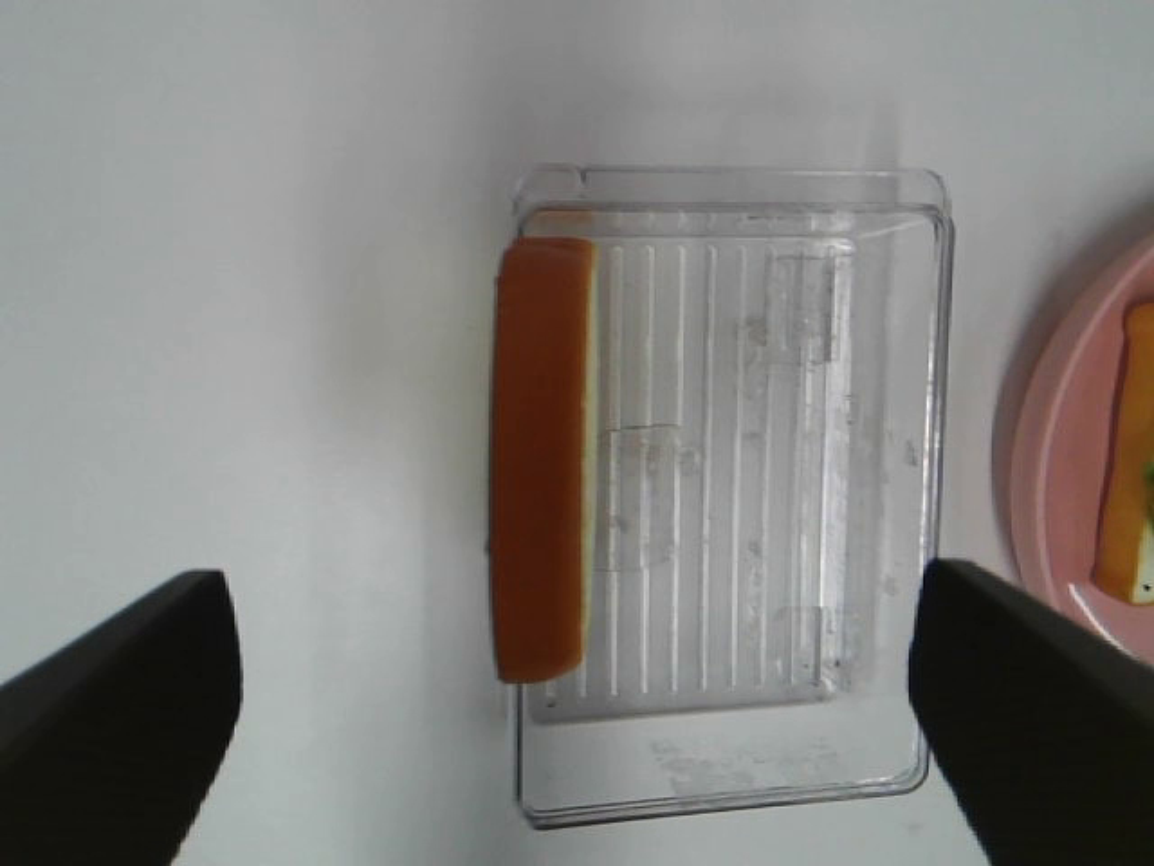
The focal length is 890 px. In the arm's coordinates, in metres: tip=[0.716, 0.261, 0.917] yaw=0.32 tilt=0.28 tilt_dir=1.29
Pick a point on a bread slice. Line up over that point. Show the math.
Bread slice: pixel (543, 469)
Spot straight below the gripper: (525, 520)
Offset right in the image: about 0.003 m
Offset up in the image: about 0.009 m
Image right, in the arm's axes = (cos(yaw), sin(yaw)) = (cos(0.32), sin(0.32)) = (0.949, 0.315)
Image up, in the arm's axes = (-sin(yaw), cos(yaw)) = (-0.315, 0.949)
Move = offset right * image right + offset up * image up = 0.003 * (0.949, 0.315) + 0.009 * (-0.315, 0.949) = (0.000, 0.009) m
New position = tip + move = (0.716, 0.261) + (0.000, 0.009) = (0.716, 0.270) m
Length of the move = sqrt(0.000^2 + 0.009^2) = 0.009 m
Lined up before moving (within 0.02 m)? 0.009 < 0.02, so yes
